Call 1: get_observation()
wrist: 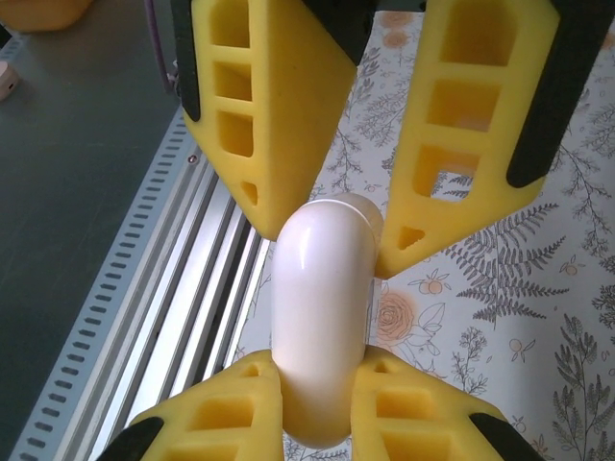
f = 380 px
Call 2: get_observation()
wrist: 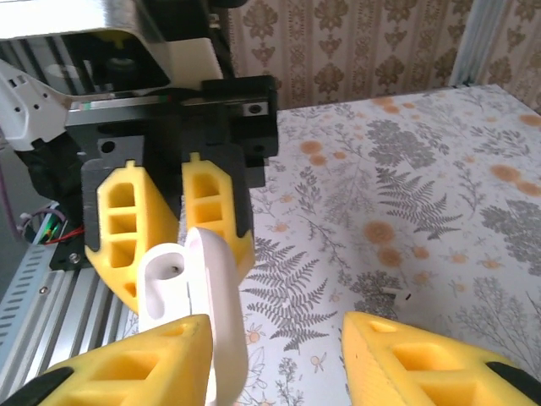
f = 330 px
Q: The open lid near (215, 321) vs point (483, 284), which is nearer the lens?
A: open lid near (215, 321)
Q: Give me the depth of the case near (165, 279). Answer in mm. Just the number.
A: 127
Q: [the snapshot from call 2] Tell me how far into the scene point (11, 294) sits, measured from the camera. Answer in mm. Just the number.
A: 413
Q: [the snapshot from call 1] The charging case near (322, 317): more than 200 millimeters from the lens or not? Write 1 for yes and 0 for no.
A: 0
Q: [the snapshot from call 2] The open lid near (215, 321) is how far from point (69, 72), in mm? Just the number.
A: 91
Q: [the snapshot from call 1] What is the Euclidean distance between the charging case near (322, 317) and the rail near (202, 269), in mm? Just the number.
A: 288
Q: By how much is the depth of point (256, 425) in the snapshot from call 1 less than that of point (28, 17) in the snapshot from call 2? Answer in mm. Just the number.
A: 22
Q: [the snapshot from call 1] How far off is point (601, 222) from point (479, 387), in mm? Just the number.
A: 163
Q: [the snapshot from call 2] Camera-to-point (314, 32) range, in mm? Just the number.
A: 673
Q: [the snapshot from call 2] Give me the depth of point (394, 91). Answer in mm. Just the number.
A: 788
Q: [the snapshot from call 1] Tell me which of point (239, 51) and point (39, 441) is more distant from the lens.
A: point (39, 441)
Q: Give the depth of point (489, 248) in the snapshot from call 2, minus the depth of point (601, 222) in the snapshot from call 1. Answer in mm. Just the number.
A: 115
